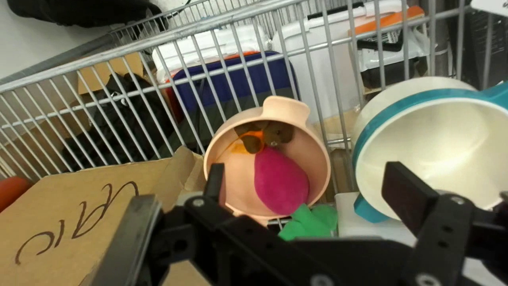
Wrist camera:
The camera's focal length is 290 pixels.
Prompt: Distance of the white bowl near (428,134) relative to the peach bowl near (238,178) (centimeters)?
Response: 18.9 cm

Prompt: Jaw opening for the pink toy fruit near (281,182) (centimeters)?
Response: 5.2 cm

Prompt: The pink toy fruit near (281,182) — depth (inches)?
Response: 11.4 in

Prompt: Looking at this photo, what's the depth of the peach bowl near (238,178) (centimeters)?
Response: 31.2 cm

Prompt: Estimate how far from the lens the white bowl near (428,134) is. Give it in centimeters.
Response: 26.9 cm

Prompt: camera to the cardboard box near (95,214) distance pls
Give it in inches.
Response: 11.4 in

